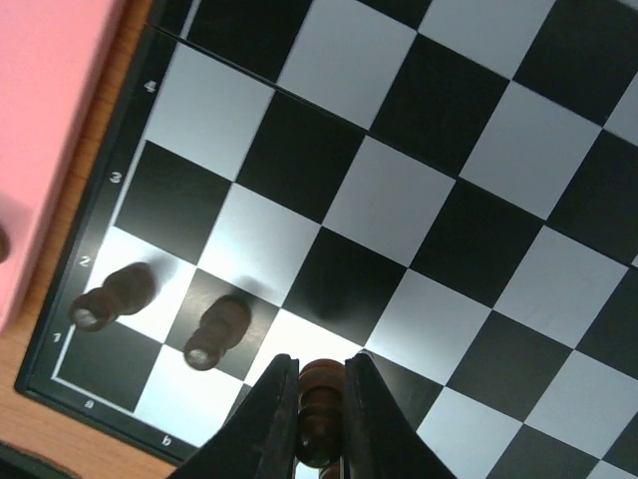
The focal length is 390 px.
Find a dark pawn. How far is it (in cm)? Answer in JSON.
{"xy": [130, 288], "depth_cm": 12.4}
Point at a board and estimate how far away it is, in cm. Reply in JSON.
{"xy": [406, 177], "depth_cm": 12.3}
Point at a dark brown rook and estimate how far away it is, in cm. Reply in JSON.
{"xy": [322, 378], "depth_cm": 9.5}
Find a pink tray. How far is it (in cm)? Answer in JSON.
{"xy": [54, 40], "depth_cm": 13.3}
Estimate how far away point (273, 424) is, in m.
0.06
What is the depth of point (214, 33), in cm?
11.8
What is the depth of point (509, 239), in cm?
12.5
